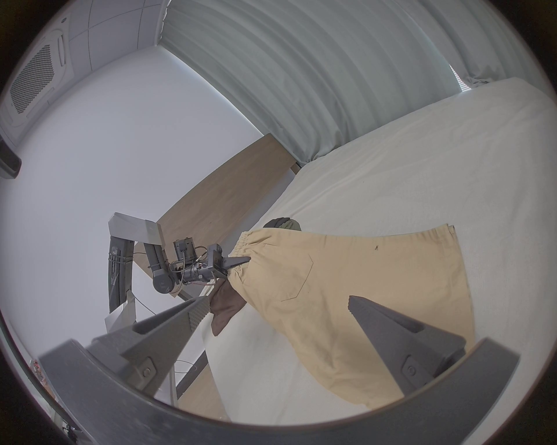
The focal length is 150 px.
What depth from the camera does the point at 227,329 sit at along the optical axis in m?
0.393

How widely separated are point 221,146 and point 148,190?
65.9 centimetres

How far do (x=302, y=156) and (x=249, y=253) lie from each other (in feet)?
4.101

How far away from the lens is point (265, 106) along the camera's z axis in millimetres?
1124

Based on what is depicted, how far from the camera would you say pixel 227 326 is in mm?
410

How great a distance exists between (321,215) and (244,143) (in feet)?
3.598

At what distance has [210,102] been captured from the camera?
1117 mm

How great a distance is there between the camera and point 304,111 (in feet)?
3.348

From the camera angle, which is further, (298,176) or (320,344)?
(298,176)

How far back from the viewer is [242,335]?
33.6 cm

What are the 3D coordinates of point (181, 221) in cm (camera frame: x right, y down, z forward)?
(-61.3, -1.0, 85.3)

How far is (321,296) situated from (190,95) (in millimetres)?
1775

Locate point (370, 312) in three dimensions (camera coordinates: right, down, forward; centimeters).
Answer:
(4.9, 4.7, 6.5)

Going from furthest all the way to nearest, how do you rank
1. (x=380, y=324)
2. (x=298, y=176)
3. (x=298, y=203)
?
(x=298, y=176) → (x=298, y=203) → (x=380, y=324)

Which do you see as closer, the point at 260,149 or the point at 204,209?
the point at 204,209

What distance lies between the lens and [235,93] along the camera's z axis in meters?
1.105

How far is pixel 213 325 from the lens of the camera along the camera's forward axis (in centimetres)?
43.7

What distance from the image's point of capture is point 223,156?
3.674 feet

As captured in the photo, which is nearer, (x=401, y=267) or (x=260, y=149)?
(x=401, y=267)

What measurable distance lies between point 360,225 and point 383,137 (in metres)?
0.631

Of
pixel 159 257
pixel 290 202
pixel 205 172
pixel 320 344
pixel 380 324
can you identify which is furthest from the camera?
pixel 205 172

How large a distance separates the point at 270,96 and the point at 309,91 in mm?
357

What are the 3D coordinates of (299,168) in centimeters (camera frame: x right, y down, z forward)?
(21.7, -54.3, 143.1)
